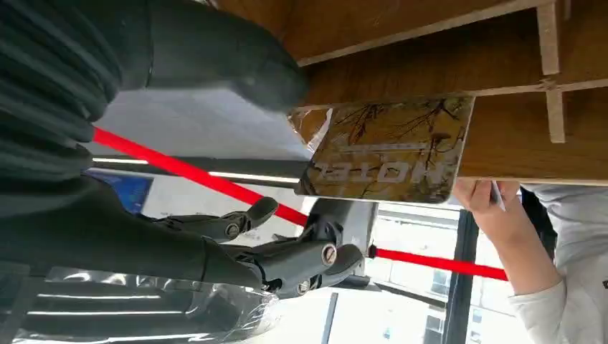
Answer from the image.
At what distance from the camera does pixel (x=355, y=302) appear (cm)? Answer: 358.7 cm
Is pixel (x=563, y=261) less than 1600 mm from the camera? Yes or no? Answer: yes
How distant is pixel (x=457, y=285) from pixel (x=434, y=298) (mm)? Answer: 317 mm
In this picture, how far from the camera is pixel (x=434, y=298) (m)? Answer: 3.149 m
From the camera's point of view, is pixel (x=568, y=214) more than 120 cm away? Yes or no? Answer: no
